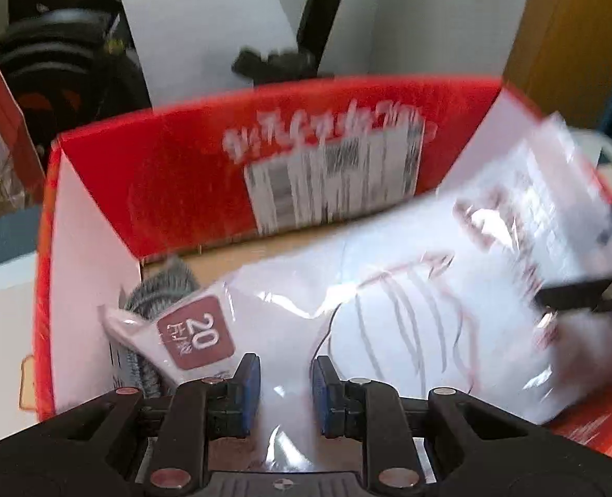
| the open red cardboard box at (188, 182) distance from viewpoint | 23.0 cm |
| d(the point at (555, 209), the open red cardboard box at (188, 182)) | 22.2 cm |
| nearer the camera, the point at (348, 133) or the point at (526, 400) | the point at (526, 400) |
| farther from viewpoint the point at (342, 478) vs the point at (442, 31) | the point at (442, 31) |
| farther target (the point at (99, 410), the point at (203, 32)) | the point at (203, 32) |
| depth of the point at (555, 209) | 19.4 cm |
